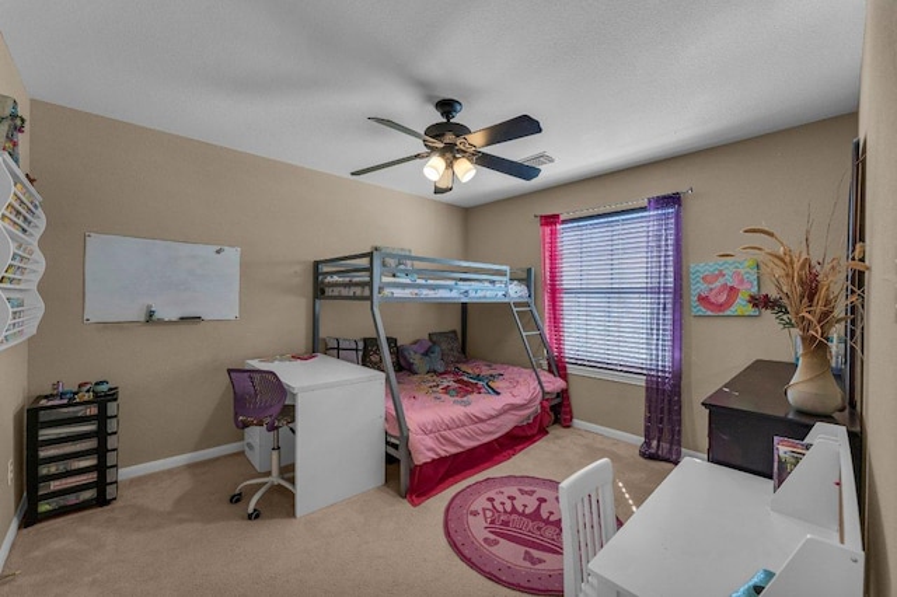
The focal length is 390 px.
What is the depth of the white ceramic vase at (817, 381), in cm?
140.3
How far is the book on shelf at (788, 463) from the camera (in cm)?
122.2
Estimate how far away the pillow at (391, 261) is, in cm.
357.7
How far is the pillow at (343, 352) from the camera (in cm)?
370.5
